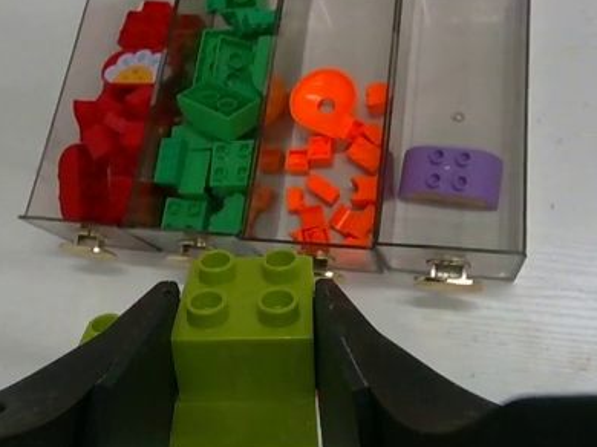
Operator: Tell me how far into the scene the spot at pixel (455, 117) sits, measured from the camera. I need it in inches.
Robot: Somewhere near 16.4 inches.
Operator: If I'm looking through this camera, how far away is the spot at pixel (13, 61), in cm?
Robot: Looks like 53.3 centimetres.
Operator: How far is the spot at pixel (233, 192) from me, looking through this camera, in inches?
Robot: Maybe 15.8 inches.
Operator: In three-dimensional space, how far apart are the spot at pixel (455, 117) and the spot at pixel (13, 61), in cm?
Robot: Roughly 39.1 centimetres in a straight line.
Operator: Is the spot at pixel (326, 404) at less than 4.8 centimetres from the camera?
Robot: no
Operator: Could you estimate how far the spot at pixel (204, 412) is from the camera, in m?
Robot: Estimated at 0.138 metres.
